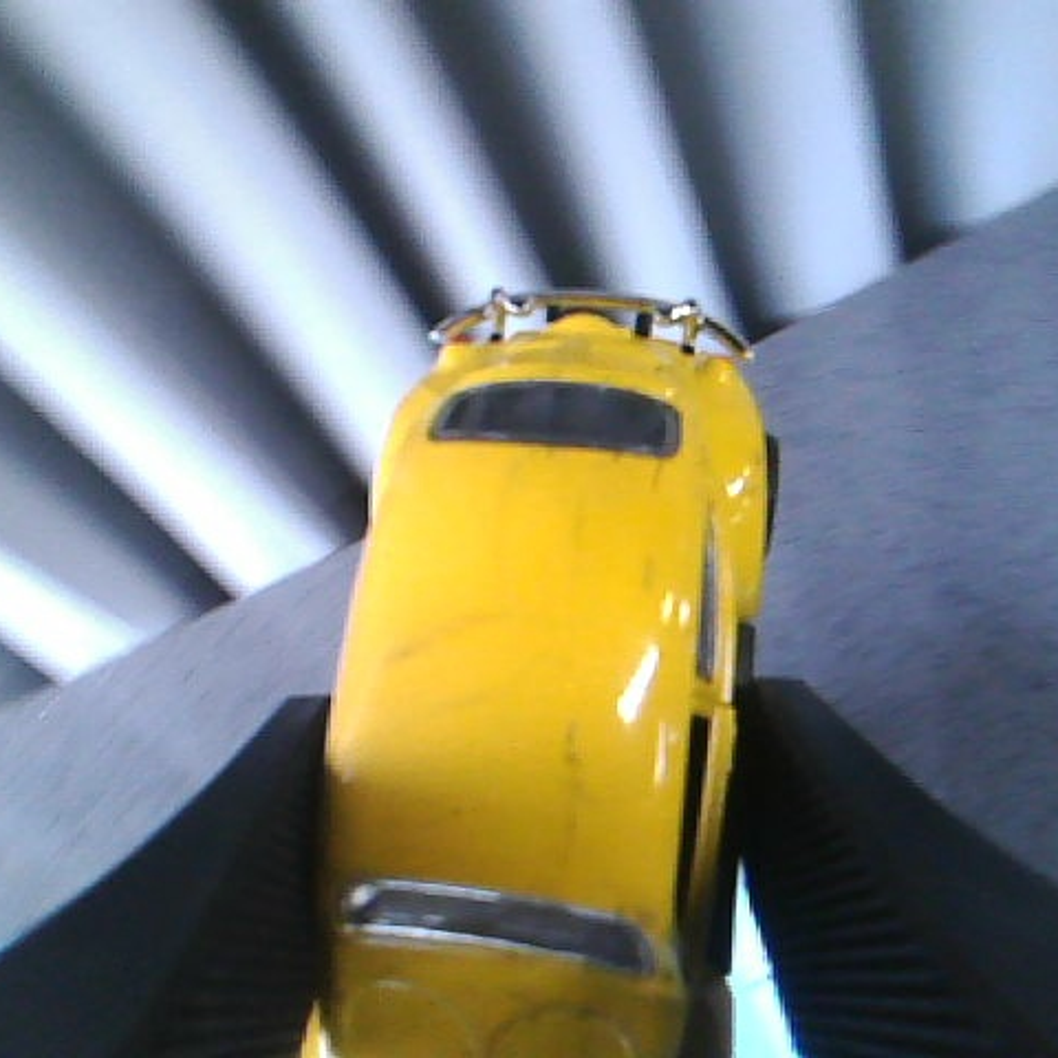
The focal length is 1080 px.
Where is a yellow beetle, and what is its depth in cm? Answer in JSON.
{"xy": [558, 589], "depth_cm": 9.5}
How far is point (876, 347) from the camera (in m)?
0.53
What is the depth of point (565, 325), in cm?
11.9
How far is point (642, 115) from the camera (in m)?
0.44
